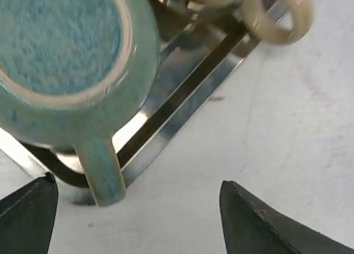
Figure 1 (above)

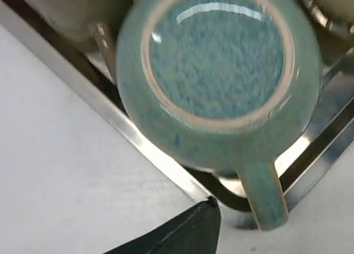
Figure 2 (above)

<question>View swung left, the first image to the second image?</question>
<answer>yes</answer>
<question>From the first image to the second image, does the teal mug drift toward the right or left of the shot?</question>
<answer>right</answer>
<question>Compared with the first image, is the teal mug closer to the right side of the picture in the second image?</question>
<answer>yes</answer>
